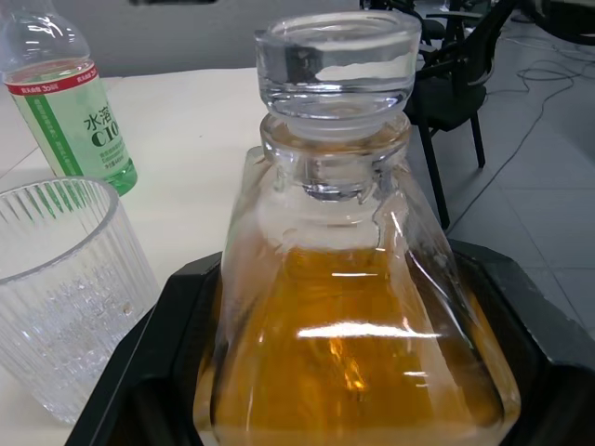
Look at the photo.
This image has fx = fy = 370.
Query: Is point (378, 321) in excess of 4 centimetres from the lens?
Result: Yes.
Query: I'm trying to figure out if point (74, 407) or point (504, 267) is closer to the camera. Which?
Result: Point (504, 267).
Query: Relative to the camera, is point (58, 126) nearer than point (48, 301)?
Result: No.
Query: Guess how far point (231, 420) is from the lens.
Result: ~6.3 centimetres.
